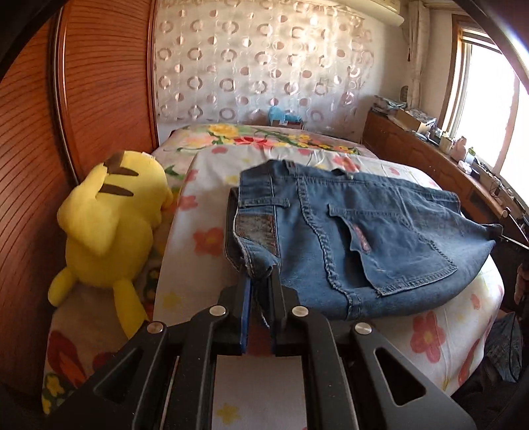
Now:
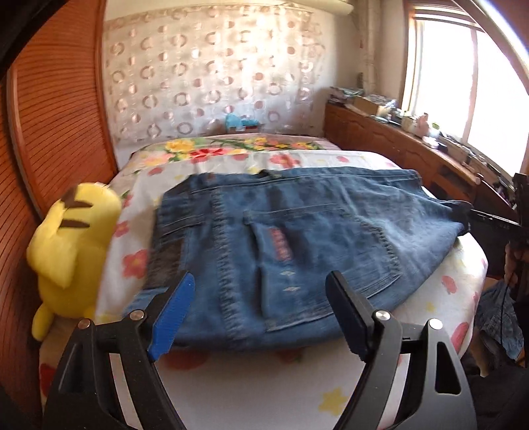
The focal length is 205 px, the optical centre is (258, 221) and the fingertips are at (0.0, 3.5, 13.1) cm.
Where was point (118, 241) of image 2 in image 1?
[185, 215]
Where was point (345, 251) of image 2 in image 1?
[409, 253]
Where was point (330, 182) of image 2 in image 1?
[393, 191]
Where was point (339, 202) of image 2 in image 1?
[400, 211]
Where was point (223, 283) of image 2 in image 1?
[327, 261]
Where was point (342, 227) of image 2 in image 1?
[404, 233]
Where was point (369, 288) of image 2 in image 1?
[439, 274]
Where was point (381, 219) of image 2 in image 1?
[431, 233]
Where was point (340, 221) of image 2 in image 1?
[402, 229]
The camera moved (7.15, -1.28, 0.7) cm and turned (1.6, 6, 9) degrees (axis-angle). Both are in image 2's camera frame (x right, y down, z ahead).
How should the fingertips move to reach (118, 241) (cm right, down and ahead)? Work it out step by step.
Match in image 1: (185, 215)
Lens distortion: too large to triangulate
Estimated depth ≈ 22.4 cm
Right of the camera ≈ -18.6 cm
Down from the camera ≈ 2.6 cm
From the fingertips = (right, down, depth) - fingertips = (-18.6, 2.6, 22.4) - (0.0, 3.5, 13.1) = (-18.6, -0.9, 9.3) cm
Would closing now pinch that exact spot? no
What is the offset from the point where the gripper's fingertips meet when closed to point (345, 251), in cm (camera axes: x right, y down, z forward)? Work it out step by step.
Match in image 1: (409, 253)
Lens distortion: too large to triangulate
Estimated depth ≈ 21.4 cm
Right of the camera ≈ 9.8 cm
Down from the camera ≈ 3.4 cm
From the fingertips = (right, down, depth) - fingertips = (9.8, 3.4, 21.4) - (0.0, 3.5, 13.1) = (9.8, -0.1, 8.3) cm
Would closing now pinch that exact spot? no
